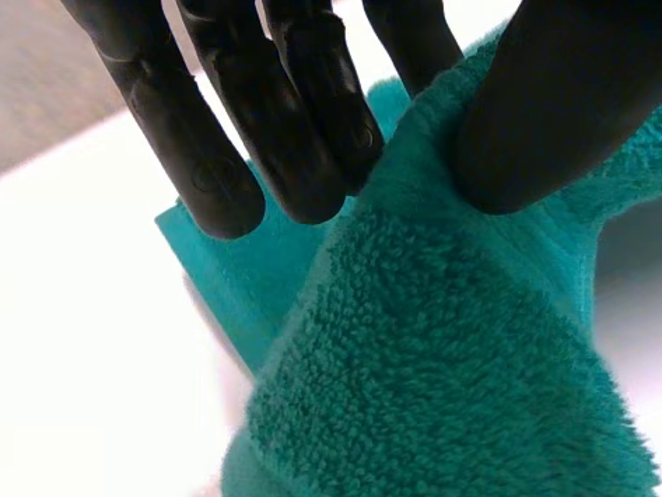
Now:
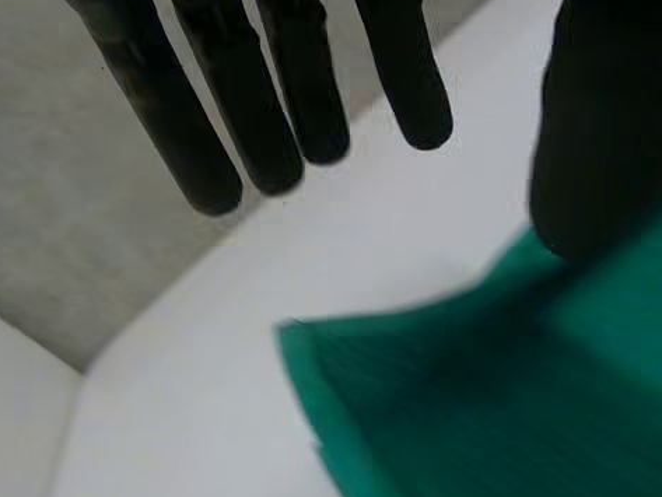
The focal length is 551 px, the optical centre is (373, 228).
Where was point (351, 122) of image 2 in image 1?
hidden
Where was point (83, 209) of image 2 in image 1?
out of view
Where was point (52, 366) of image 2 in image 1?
out of view
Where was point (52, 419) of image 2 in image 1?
out of view
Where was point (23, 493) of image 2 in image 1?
out of view
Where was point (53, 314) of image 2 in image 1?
out of view
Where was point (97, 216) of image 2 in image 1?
out of view
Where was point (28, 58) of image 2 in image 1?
out of view
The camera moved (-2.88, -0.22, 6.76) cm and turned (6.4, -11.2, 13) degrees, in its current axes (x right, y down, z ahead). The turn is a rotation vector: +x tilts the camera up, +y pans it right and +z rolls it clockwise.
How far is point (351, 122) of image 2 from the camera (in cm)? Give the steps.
Same point in image 1: hidden, so can't triangulate
Estimated depth ≈ 67.2 cm
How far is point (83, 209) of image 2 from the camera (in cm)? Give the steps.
Same point in image 1: out of view, so can't triangulate
Estimated depth ≈ 60.1 cm
